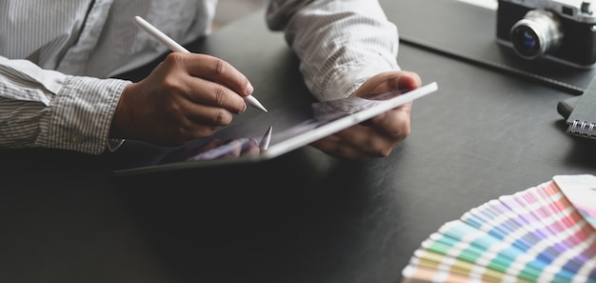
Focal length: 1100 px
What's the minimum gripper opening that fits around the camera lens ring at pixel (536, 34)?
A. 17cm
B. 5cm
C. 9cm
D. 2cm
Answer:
B
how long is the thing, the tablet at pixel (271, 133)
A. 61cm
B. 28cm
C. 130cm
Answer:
B
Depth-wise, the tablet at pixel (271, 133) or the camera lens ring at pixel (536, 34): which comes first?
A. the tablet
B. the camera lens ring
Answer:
A
